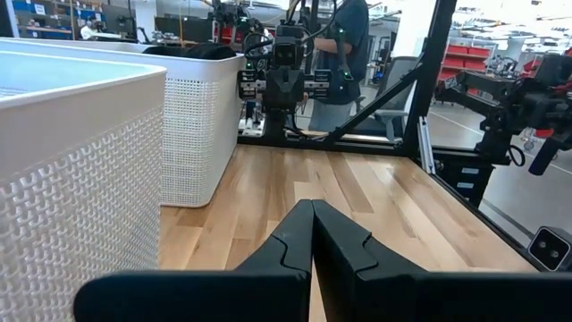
which nearer the point at (63, 83) vs the point at (240, 94):
point at (63, 83)
the point at (113, 48) depth (metres):
0.628
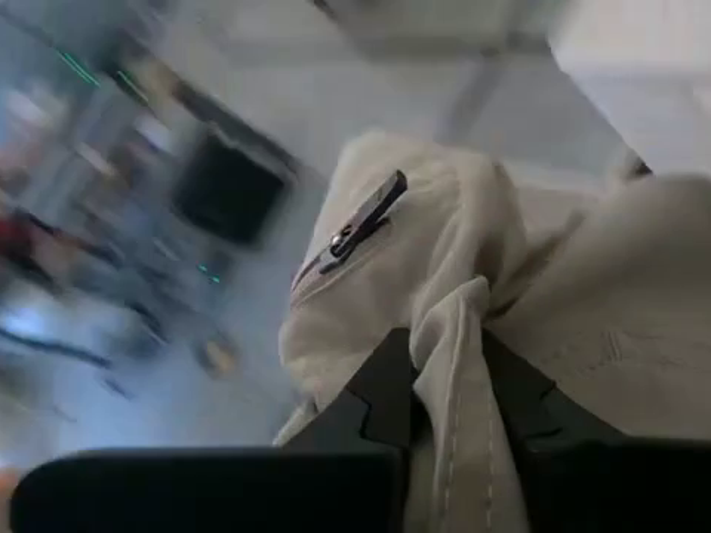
which nearer the point at (342, 316) vs the point at (403, 367):
point at (403, 367)
the point at (655, 267) depth (metres):
0.134
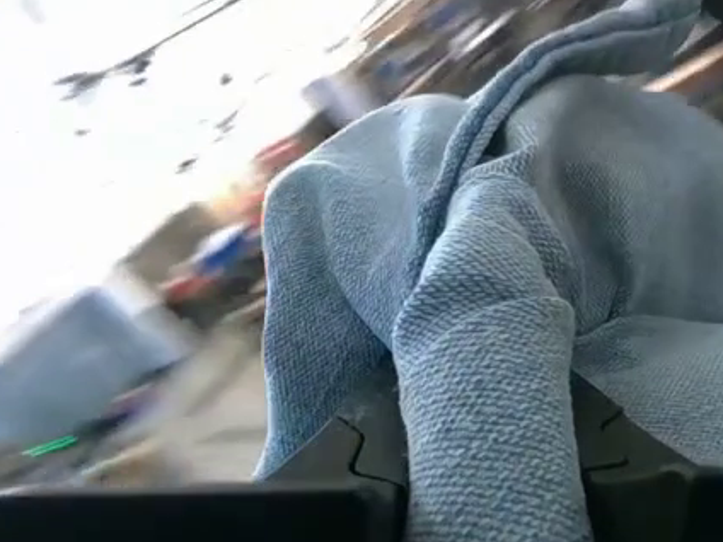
which nearer the point at (587, 445) vs the point at (329, 379):
point at (587, 445)
the point at (633, 505) depth (metres):
0.052
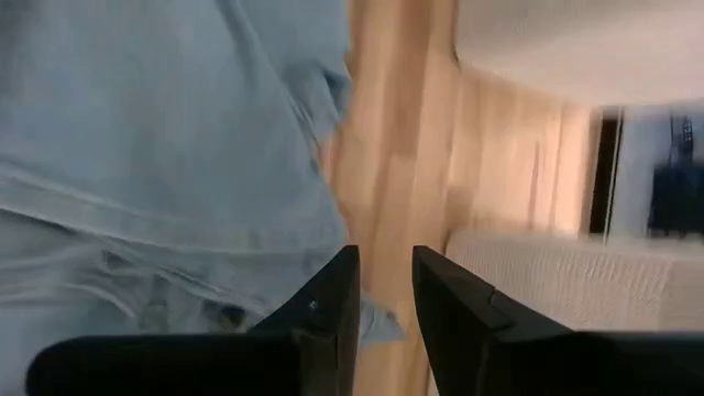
which nearer the point at (431, 42) vs the point at (164, 244):
point at (164, 244)
the point at (344, 355) depth (metres):
0.071
